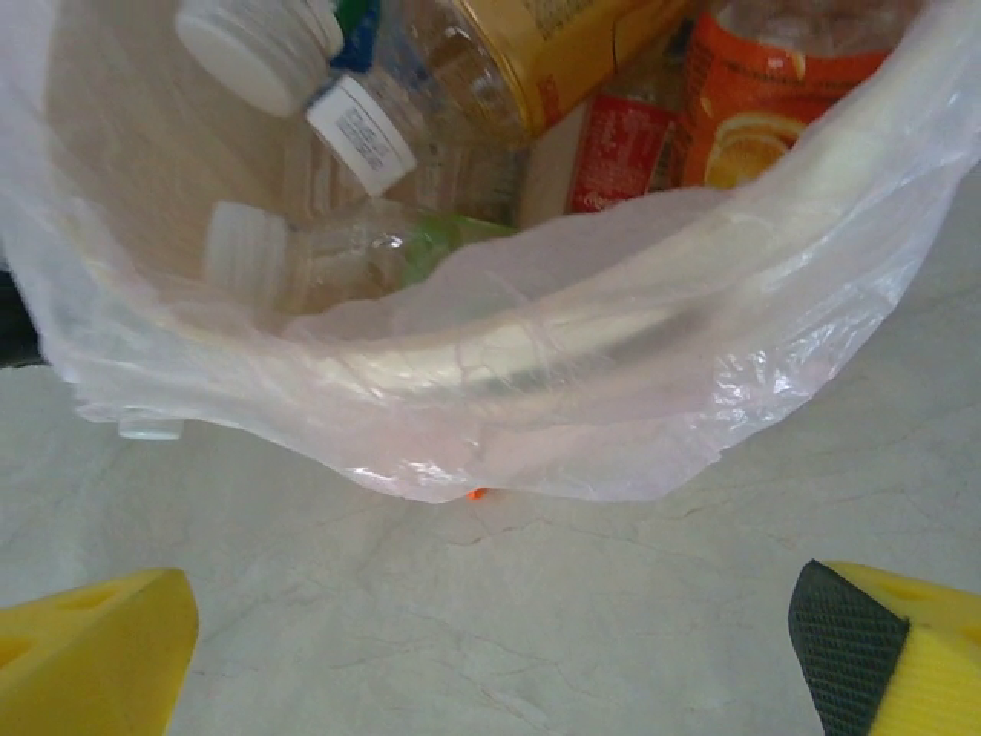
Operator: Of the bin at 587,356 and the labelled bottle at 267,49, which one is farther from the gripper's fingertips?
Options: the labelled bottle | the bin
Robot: the labelled bottle
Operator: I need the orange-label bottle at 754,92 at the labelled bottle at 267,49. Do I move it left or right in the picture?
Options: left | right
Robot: left
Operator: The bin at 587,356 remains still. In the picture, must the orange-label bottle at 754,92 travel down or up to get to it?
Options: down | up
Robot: down
